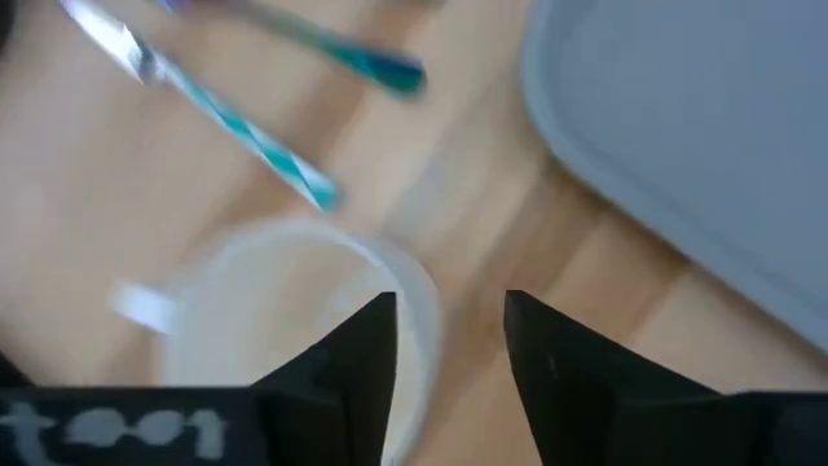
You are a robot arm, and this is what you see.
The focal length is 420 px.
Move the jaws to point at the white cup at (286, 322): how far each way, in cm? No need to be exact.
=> Move the gripper 8 centimetres to the left and 7 centimetres down.
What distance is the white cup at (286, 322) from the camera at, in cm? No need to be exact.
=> About 23 centimetres.
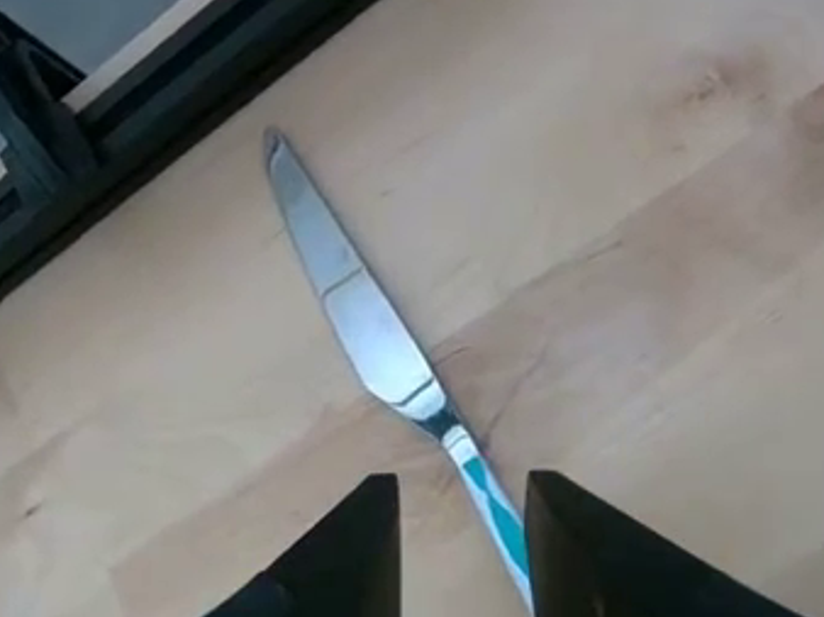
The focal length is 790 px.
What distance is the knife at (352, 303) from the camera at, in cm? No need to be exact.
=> About 22 centimetres.
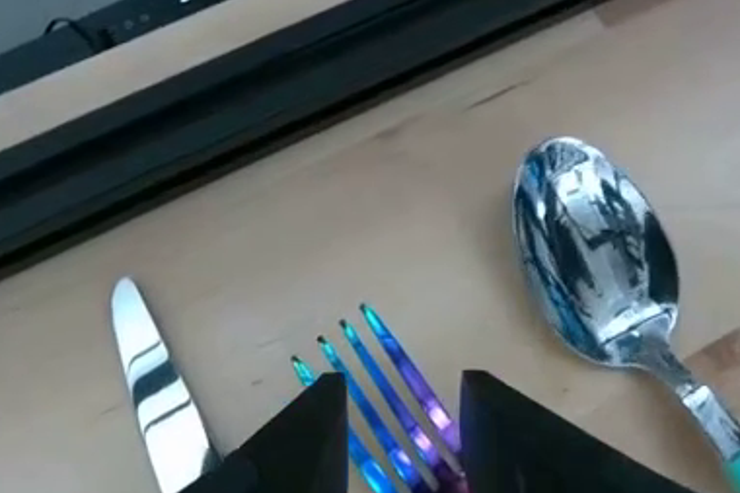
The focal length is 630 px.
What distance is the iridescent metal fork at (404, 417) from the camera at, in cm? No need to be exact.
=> About 15 centimetres.
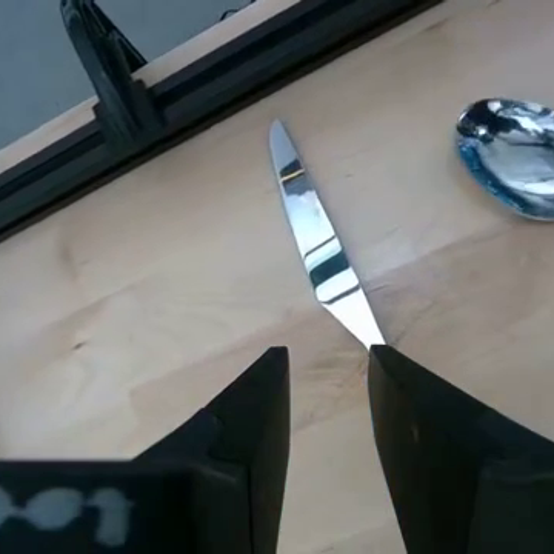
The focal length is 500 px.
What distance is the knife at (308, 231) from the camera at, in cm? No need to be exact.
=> About 21 centimetres.
